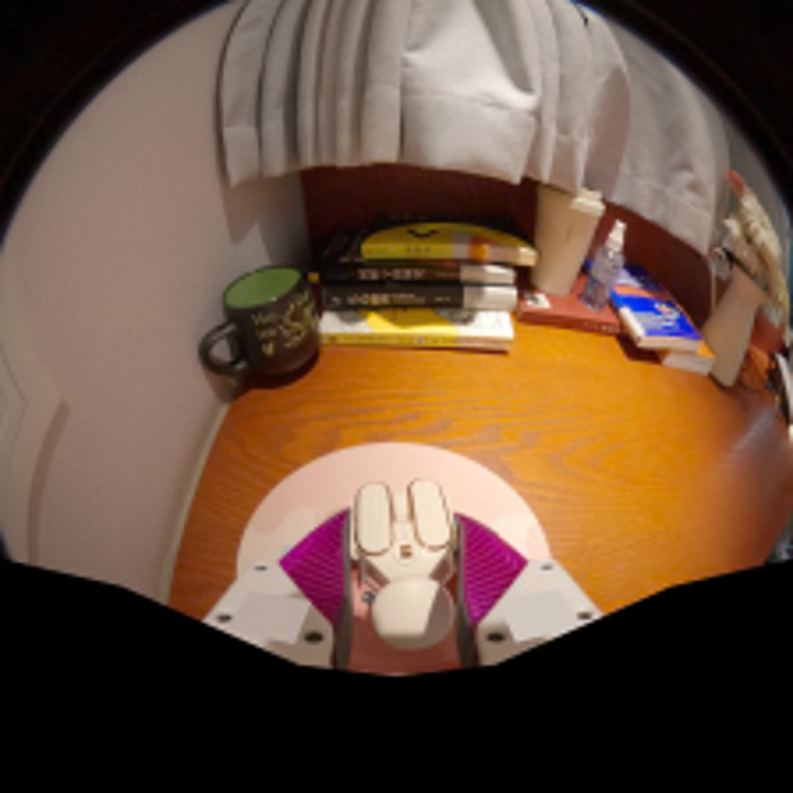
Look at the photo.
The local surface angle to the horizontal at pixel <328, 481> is 2 deg.
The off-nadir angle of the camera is 40 deg.
